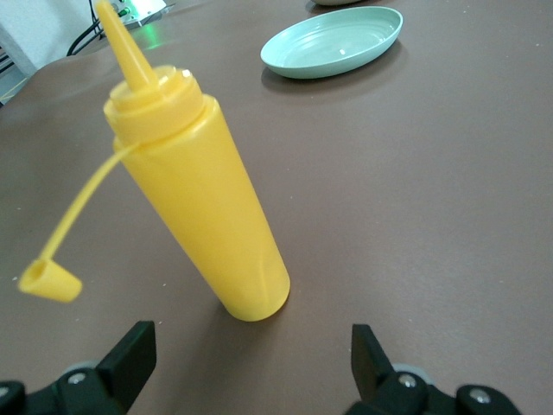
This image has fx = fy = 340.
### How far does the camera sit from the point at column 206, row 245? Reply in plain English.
From the viewpoint of this photo, the point at column 206, row 245 is 0.159 meters away.

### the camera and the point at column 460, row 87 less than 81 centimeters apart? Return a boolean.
true

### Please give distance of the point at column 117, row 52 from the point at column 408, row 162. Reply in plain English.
The distance from the point at column 117, row 52 to the point at column 408, row 162 is 0.236 meters.

